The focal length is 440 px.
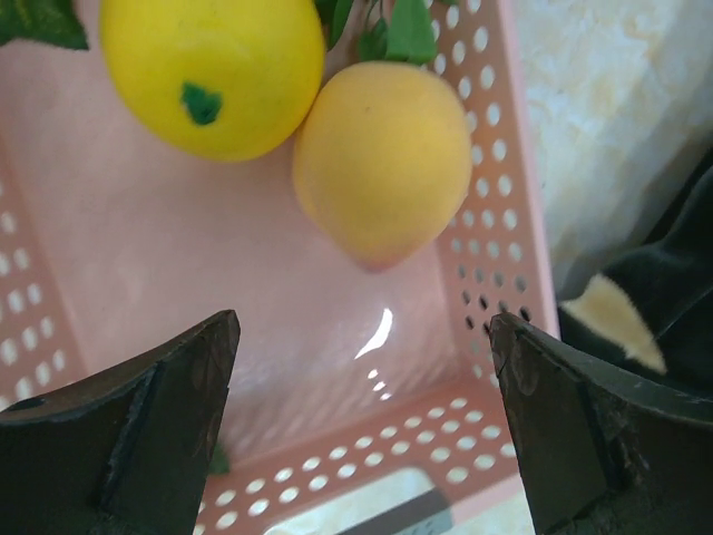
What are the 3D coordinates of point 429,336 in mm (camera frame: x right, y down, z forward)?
(40, 40, 258)

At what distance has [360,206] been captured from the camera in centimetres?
16.9

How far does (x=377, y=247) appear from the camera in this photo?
180mm

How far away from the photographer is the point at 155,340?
8.34 inches

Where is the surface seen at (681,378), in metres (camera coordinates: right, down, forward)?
(0.152, 0.052, 0.204)

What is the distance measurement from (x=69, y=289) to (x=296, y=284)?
4.13 inches

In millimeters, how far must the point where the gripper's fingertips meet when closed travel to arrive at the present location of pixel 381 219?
45

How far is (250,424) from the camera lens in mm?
231

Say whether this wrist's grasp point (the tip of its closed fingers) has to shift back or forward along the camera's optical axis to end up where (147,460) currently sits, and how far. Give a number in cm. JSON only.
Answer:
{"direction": "back", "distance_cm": 6.0}

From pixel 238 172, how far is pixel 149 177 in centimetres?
4.1

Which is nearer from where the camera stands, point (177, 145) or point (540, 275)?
point (177, 145)

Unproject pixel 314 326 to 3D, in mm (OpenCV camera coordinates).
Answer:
(-26, 31, 236)

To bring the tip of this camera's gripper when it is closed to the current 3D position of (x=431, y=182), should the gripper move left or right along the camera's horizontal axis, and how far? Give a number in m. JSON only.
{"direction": "right", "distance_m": 0.026}

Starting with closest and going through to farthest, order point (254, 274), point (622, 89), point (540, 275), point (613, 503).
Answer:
point (613, 503) < point (540, 275) < point (254, 274) < point (622, 89)

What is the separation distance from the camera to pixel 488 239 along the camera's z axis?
0.210 m

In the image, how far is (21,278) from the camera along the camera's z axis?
6.59 inches

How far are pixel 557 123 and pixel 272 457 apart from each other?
26.2cm

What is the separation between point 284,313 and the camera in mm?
230

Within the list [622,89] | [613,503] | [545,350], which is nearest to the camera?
[613,503]

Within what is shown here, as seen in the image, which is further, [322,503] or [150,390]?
[322,503]

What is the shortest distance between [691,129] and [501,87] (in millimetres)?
222

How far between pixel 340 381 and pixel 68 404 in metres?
0.179

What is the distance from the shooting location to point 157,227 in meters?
0.207

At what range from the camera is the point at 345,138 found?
15.9 cm

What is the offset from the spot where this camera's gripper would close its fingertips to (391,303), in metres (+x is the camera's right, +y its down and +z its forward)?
(0.016, 0.001, 0.099)

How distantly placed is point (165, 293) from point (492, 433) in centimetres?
17.6
